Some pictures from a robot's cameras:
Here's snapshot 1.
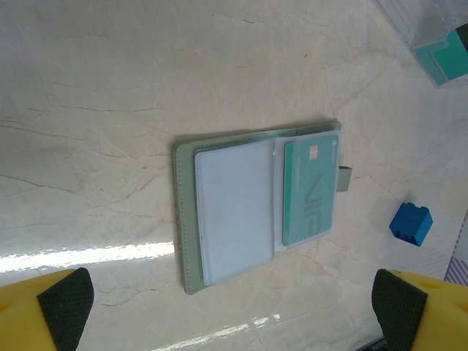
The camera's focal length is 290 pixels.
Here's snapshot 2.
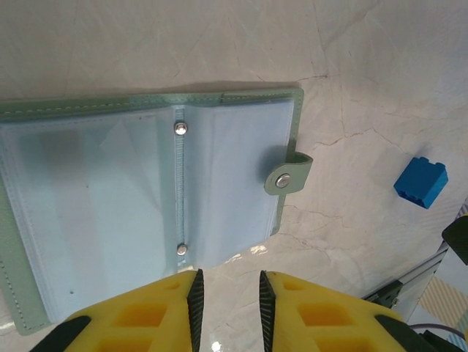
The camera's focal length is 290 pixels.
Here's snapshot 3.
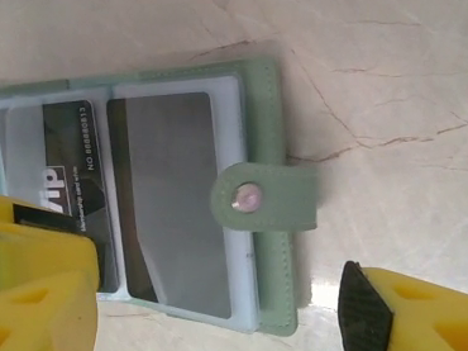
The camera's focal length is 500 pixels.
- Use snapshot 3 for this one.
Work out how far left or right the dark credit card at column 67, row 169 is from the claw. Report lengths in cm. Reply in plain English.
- 6.5 cm to the left or so.
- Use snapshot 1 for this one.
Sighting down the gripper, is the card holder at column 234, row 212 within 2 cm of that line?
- No
